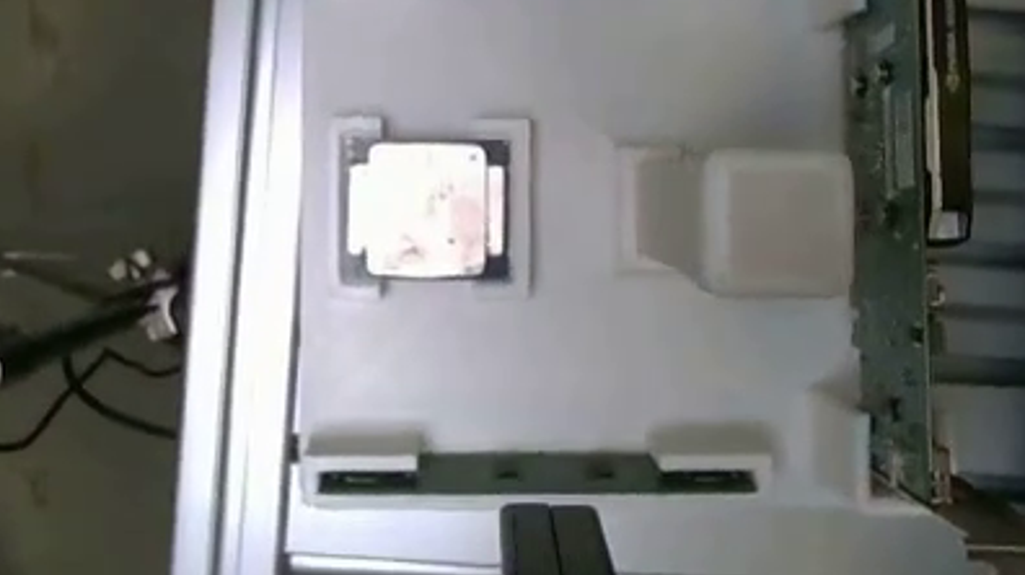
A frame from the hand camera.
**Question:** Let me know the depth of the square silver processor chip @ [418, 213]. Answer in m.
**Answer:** It's about 0.323 metres away.

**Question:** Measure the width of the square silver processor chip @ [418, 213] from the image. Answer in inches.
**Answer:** About 2.1 inches.

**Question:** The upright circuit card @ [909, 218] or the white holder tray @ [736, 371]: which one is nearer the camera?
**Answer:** The upright circuit card is in front.

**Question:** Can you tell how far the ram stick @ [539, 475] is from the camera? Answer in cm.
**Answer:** Its depth is about 31.8 centimetres.

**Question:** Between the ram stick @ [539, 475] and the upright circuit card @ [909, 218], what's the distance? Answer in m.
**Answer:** About 0.135 metres apart.

